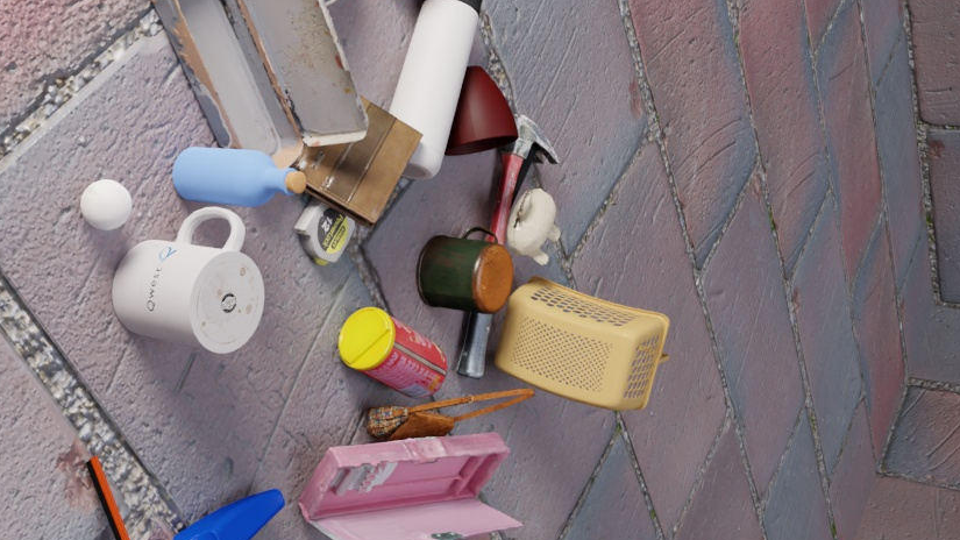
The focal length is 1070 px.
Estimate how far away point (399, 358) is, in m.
1.11
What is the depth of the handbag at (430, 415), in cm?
112.4
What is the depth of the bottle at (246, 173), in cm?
90.1
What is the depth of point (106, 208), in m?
0.83
